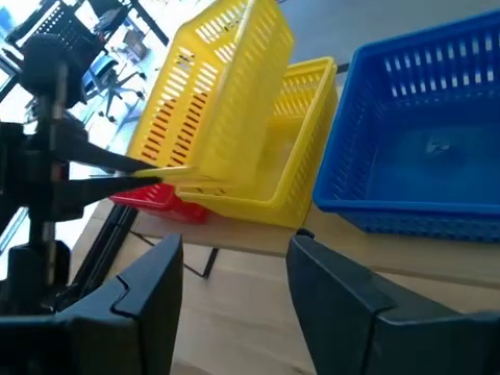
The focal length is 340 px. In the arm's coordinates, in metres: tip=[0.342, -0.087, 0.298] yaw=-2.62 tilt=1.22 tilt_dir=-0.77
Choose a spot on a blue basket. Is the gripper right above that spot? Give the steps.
Blue basket: at (426, 168)
Going straight down, the gripper lands at: (390, 372)
Offset right in the image ~ 0.074 m
Offset up in the image ~ 0.129 m
Image right, in the arm's axes = (cos(yaw), sin(yaw)) = (cos(-2.62), sin(-2.62)) = (-0.867, -0.498)
Image up, in the arm's axes = (-sin(yaw), cos(yaw)) = (0.498, -0.867)
Move = offset right * image right + offset up * image up = 0.074 * (-0.867, -0.498) + 0.129 * (0.498, -0.867) = (0.000, -0.149) m
Target = tip + move = (0.342, -0.087) + (0.000, -0.149) = (0.342, -0.236) m
Length of the move = sqrt(0.000**2 + (-0.149)**2) = 0.149 m
Lined up (within 0.02 m)? 0.149 >= 0.02, so no
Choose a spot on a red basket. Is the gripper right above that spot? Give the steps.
Red basket: at (168, 208)
Going straight down, the gripper lands at: (390, 372)
Offset right in the image ~ -0.147 m
Offset up in the image ~ 0.168 m
Image right, in the arm's axes = (cos(yaw), sin(yaw)) = (cos(-2.62), sin(-2.62)) = (-0.867, -0.498)
Image up, in the arm's axes = (-sin(yaw), cos(yaw)) = (0.498, -0.867)
Move = offset right * image right + offset up * image up = -0.147 * (-0.867, -0.498) + 0.168 * (0.498, -0.867) = (0.211, -0.072) m
Target = tip + move = (0.342, -0.087) + (0.211, -0.072) = (0.553, -0.159) m
Length of the move = sqrt(0.211**2 + (-0.072)**2) = 0.223 m
Lined up (within 0.02 m)? 0.223 >= 0.02, so no
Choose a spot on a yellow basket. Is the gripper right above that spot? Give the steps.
Yellow basket: at (274, 202)
Going straight down, the gripper lands at: (390, 372)
Offset right in the image ~ -0.026 m
Offset up in the image ~ 0.100 m
Image right, in the arm's axes = (cos(yaw), sin(yaw)) = (cos(-2.62), sin(-2.62)) = (-0.867, -0.498)
Image up, in the arm's axes = (-sin(yaw), cos(yaw)) = (0.498, -0.867)
Move = offset right * image right + offset up * image up = -0.026 * (-0.867, -0.498) + 0.100 * (0.498, -0.867) = (0.072, -0.074) m
Target = tip + move = (0.342, -0.087) + (0.072, -0.074) = (0.414, -0.161) m
Length of the move = sqrt(0.072**2 + (-0.074)**2) = 0.103 m
Lined up (within 0.02 m)? 0.103 >= 0.02, so no
